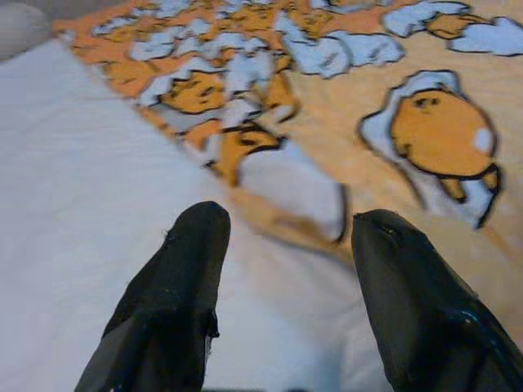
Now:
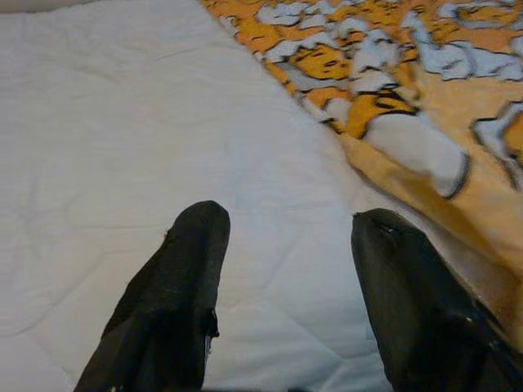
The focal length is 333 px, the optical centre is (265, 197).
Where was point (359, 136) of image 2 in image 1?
[232, 183]
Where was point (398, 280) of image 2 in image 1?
on the gripper
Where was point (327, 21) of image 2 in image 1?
[203, 42]
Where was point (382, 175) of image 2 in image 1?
[270, 222]
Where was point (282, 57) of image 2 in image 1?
[156, 98]
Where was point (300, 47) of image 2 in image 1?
[175, 80]
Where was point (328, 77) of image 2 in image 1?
[206, 109]
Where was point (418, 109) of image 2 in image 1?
[285, 138]
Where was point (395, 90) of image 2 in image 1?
[257, 120]
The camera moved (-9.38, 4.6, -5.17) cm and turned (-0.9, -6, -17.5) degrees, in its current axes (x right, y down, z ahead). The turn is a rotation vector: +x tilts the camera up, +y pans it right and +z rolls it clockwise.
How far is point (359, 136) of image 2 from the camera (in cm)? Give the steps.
Same point in image 1: (232, 183)
Lens distortion: small
Without the rotation = (232, 183) rotated by (0.9, 6, 17.5) degrees = (273, 174)
Shift in x = 273 - 359 = -86 px
Pixels from centre = 273 - 265 = 8 px
Depth = (focal length * move right - pixels from centre * move ahead) / shift = (333 * (-9.38) - 8 * (-5.17)) / (-86) = (-3123.54 - (-41.36)) / (-86) = -3082.18 / (-86) = 35.8 cm
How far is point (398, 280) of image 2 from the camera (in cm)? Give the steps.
Same point in image 1: it moves with the camera, so can't triangulate
Depth by eye: about 7.0 cm
